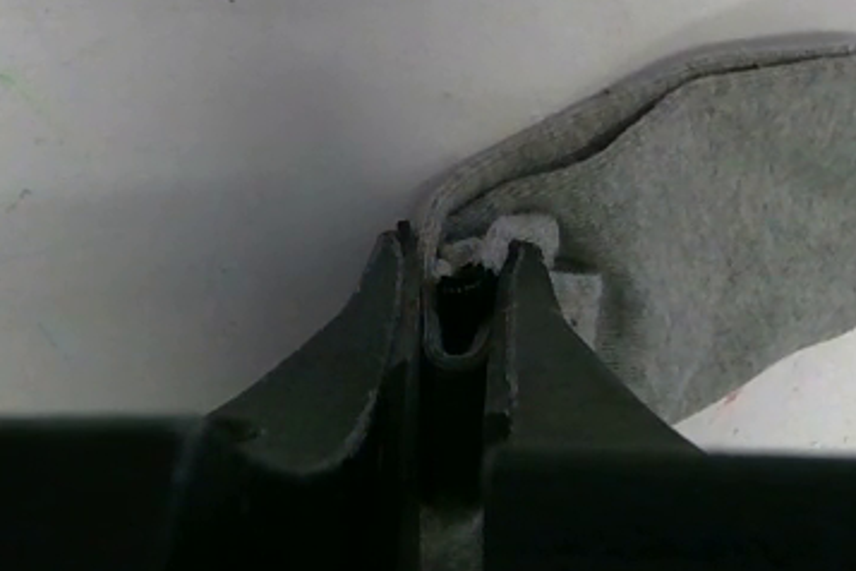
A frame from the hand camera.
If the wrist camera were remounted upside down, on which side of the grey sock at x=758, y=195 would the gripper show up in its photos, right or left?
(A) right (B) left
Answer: A
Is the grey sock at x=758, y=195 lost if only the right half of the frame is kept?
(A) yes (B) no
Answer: B
